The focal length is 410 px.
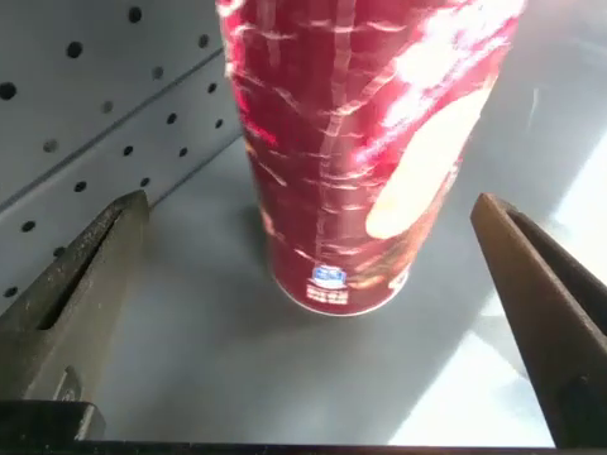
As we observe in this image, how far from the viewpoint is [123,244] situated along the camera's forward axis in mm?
105

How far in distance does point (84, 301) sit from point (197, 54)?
0.112m

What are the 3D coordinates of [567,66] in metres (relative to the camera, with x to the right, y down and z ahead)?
(0.170, -0.104, 0.279)

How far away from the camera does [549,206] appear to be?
222mm

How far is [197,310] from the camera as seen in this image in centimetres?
17.7

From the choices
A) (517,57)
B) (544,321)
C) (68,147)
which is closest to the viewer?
(544,321)

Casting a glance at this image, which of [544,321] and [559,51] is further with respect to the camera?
[559,51]

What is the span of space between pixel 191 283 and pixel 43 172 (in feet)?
0.246

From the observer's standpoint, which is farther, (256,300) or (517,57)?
(517,57)

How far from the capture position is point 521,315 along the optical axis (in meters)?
0.104

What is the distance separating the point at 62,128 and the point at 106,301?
0.071 metres

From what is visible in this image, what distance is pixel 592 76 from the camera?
274 mm

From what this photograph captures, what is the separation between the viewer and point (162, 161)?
0.180 metres

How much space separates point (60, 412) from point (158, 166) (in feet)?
0.442

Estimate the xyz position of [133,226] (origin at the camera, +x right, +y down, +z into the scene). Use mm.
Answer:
(-47, 0, 112)

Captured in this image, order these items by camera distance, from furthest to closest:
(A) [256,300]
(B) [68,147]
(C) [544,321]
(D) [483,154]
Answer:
(D) [483,154]
(A) [256,300]
(B) [68,147]
(C) [544,321]

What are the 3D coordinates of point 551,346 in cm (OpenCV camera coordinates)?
(5.3, 2.6, 9.2)

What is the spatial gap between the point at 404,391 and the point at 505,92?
0.196 meters

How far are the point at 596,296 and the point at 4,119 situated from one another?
15.9 cm

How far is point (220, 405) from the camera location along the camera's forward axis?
0.161 m

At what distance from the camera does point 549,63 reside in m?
0.279

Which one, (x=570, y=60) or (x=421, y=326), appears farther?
(x=570, y=60)

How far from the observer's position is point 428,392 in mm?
170
